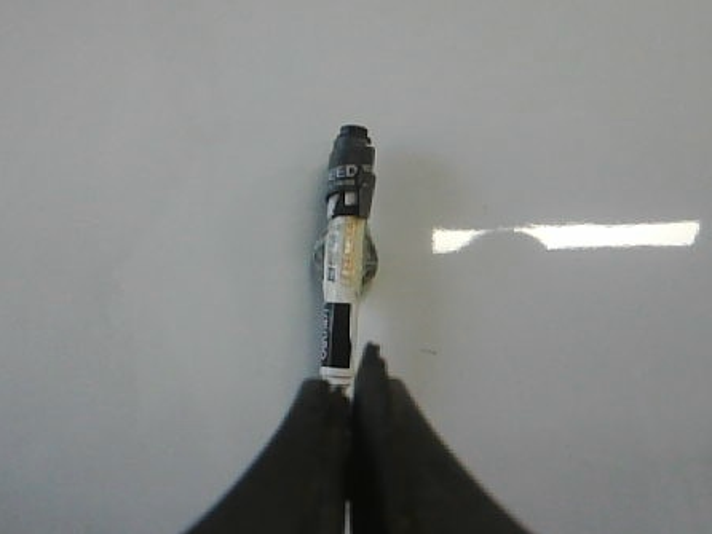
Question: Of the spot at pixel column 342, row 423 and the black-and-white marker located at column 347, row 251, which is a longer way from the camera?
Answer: the black-and-white marker located at column 347, row 251

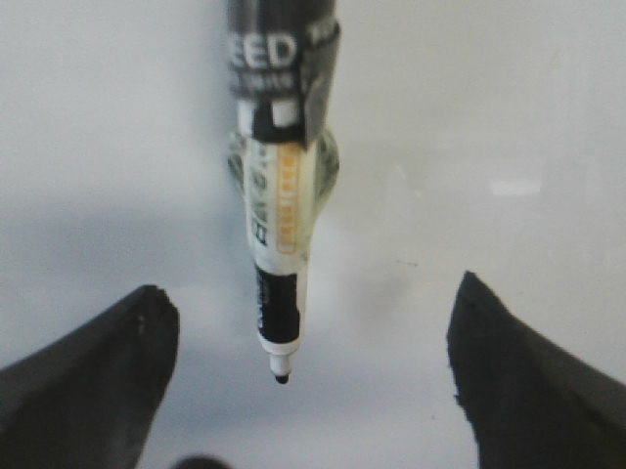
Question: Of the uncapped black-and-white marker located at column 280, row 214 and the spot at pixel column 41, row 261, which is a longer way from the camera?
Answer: the spot at pixel column 41, row 261

